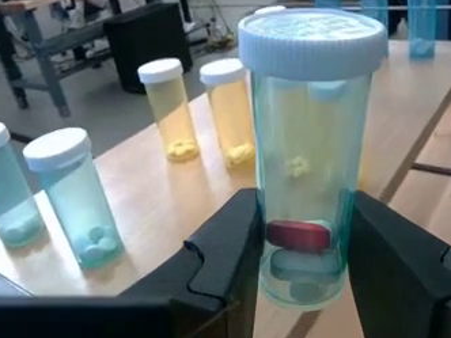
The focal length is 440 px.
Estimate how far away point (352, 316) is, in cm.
33.3
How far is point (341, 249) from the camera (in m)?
0.095
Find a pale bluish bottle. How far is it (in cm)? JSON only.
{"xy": [310, 49], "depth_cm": 7.1}
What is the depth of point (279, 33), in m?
0.074
